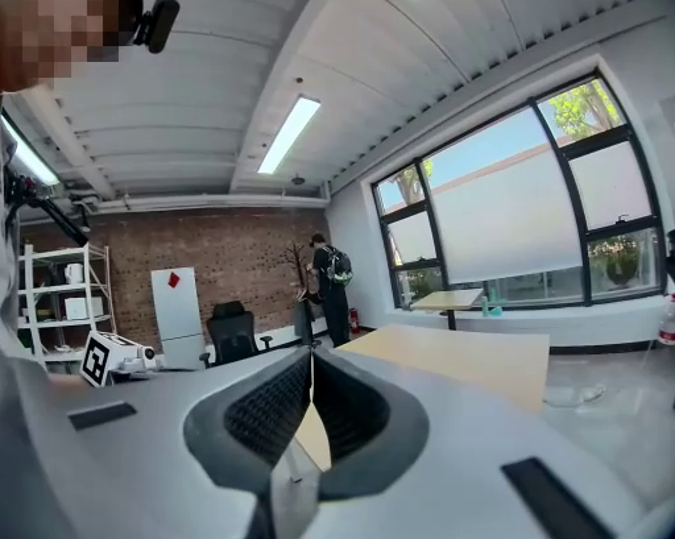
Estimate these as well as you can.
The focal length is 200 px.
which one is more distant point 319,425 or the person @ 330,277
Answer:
The person @ 330,277
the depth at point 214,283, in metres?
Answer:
Around 2.65 metres
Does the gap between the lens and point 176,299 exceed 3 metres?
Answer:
No
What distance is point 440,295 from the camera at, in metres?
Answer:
Around 2.12 metres
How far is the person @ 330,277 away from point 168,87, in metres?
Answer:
Around 2.62 metres
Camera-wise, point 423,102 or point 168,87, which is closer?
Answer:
Point 168,87
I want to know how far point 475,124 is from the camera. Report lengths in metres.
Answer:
Around 1.80 metres
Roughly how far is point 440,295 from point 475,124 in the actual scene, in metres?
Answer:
Around 2.06 metres
